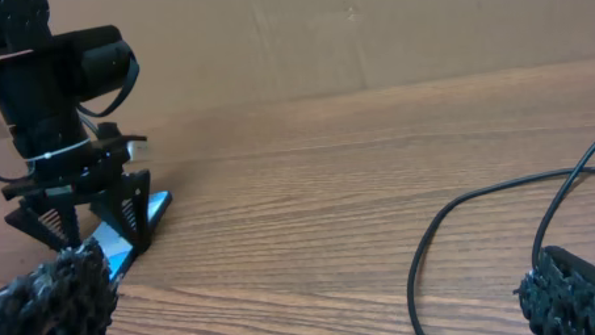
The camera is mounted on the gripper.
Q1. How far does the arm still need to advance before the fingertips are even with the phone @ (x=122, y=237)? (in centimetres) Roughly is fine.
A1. 25 centimetres ahead.

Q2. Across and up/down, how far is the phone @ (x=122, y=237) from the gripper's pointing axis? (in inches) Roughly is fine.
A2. Move the gripper 8 inches to the left and 8 inches down.

